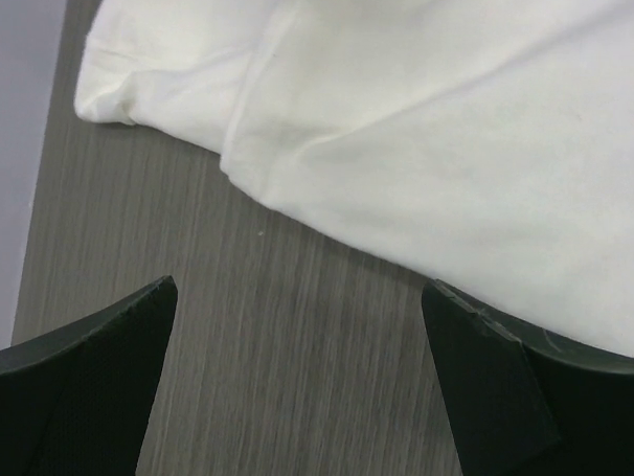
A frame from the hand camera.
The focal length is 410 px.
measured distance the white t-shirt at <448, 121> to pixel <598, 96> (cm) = 6
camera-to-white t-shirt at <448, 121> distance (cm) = 18
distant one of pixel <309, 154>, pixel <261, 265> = pixel <261, 265>
